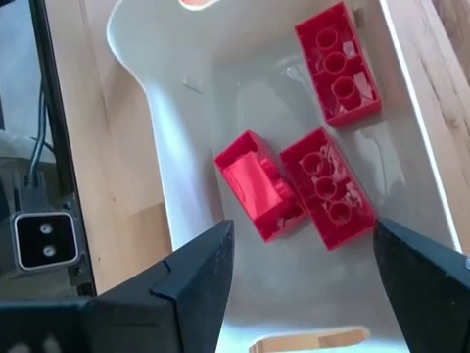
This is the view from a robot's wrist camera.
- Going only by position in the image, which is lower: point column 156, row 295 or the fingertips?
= Point column 156, row 295.
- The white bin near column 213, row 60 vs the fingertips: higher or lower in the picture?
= Higher.
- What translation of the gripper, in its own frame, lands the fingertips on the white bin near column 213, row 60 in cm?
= 5.6 to the left, 5.5 up and 14.9 forward
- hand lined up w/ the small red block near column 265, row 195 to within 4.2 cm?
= Yes.
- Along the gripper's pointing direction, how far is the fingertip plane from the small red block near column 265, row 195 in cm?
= 6.5
